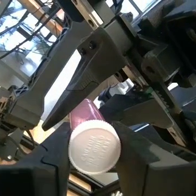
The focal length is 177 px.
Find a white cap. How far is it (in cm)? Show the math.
Location: (94, 147)
Endpoints: (94, 119), (94, 174)
Size in pixels = 174 - 119 = 55 px
Physical size ≈ 2.7 cm
Distance from the camera = focal length * physical size / size in pixels = 177 * 2.7 / 55 = 8.7 cm
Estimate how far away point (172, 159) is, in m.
0.062
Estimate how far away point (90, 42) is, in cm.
12.5
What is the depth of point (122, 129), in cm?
9.2
